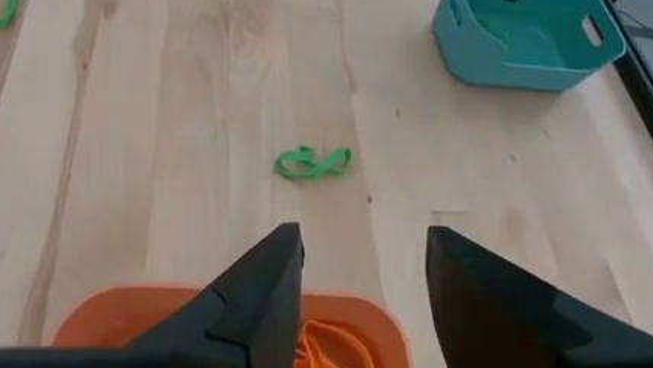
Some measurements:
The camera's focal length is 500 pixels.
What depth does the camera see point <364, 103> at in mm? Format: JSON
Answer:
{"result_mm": 383}
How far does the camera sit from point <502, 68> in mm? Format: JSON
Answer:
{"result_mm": 402}
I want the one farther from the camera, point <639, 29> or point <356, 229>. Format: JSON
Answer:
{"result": "point <639, 29>"}
